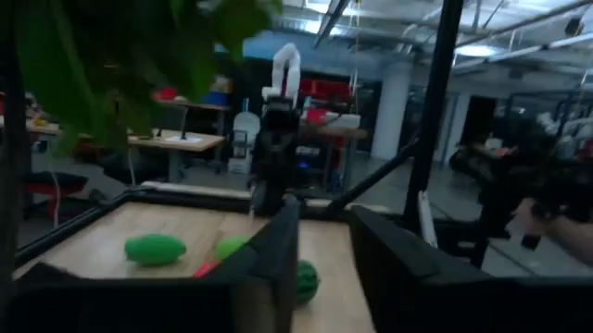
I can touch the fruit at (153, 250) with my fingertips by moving 9 in to the left, 9 in down and 12 in forward.
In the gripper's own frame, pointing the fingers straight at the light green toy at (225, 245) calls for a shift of 5 in to the left and 10 in down.
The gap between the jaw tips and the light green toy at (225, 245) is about 17 in.
